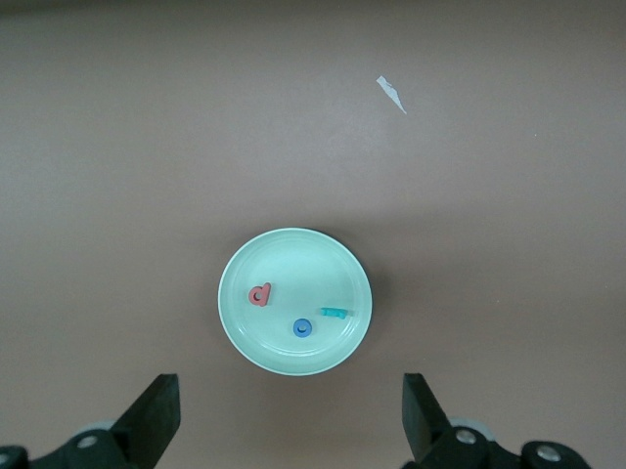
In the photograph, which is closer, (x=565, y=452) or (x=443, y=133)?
(x=565, y=452)

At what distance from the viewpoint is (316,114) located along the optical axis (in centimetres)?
46.9

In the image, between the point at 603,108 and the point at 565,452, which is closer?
the point at 565,452

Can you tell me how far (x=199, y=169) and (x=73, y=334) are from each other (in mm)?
302

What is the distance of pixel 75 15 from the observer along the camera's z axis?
46.5 centimetres

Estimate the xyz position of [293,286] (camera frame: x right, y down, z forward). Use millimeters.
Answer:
(-29, 64, 503)

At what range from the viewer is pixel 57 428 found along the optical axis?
562 mm

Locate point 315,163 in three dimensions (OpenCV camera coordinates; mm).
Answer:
(-1, -95, 479)

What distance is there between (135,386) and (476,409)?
48.4 centimetres

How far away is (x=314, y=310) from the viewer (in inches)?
19.90

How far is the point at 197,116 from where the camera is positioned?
47.7cm

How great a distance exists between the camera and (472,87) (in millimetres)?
453

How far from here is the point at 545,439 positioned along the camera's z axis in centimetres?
52.0

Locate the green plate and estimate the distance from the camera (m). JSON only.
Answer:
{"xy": [245, 322], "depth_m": 0.508}

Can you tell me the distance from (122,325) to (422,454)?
0.517 meters

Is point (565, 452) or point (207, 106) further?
point (207, 106)

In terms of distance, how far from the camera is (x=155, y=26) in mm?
462

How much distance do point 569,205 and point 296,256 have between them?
1.143ft
